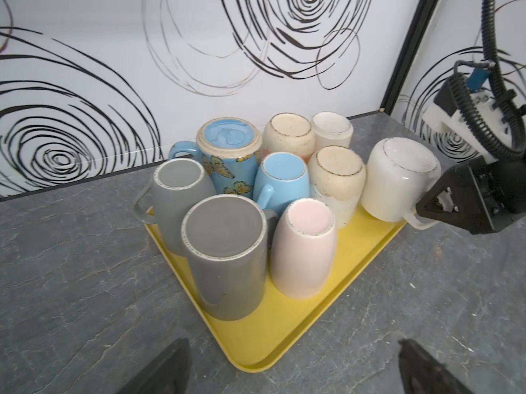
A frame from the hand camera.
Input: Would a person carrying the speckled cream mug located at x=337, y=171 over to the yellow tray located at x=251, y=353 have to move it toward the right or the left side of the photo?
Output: left
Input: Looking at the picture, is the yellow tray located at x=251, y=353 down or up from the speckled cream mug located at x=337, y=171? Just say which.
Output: down
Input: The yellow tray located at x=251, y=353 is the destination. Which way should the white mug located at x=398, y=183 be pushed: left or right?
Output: left
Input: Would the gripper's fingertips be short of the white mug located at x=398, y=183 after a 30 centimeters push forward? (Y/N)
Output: N
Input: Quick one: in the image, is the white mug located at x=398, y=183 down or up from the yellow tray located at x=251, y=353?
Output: up
